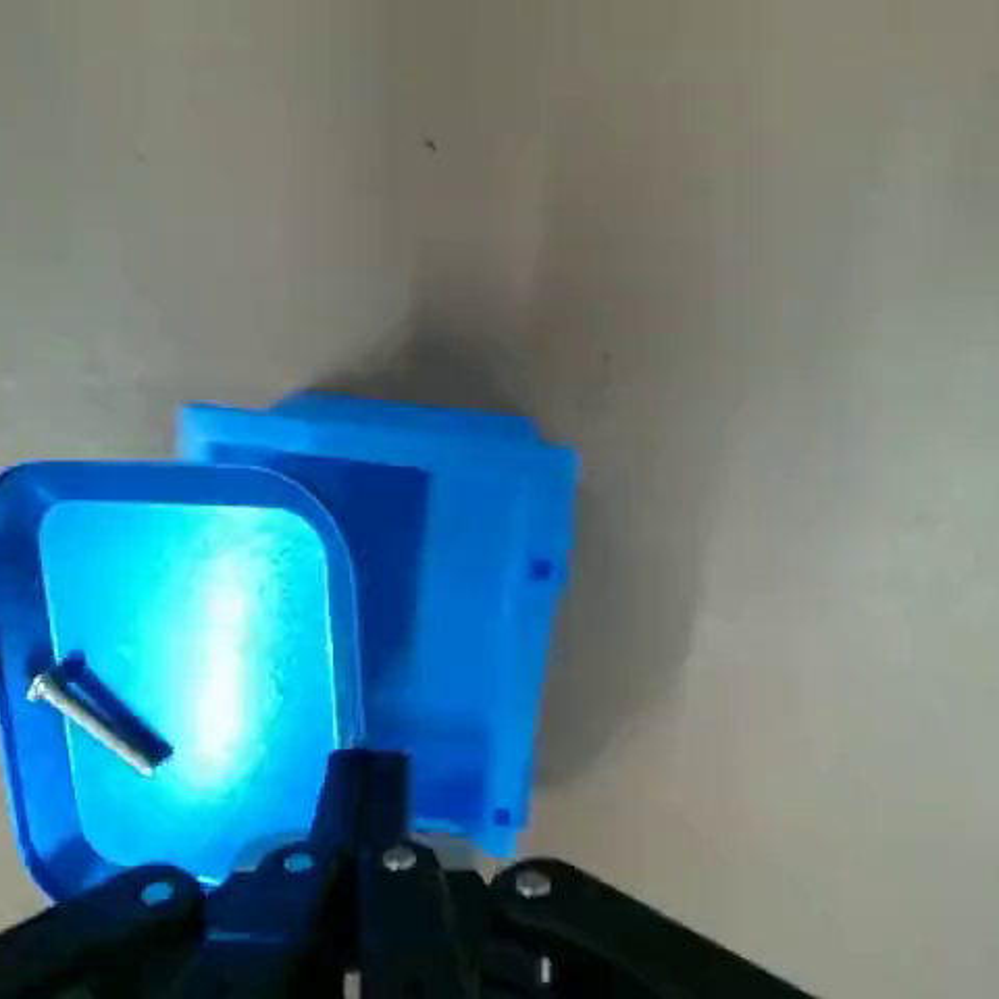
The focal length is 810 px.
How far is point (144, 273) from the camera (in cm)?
29.5
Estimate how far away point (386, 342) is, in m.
0.290
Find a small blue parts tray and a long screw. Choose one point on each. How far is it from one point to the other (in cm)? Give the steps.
Small blue parts tray: pixel (198, 627), depth ≈ 19.0 cm
Long screw: pixel (98, 725), depth ≈ 19.9 cm
Difference in the image plane ≈ 3.8 cm
Depth difference = 19.9 − 19.0 = 0.9 cm
Straight-line distance = √(difference in the image plane² + depth difference²) = √(3.8² + 0.9²) = 3.9 cm
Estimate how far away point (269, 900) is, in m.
0.100
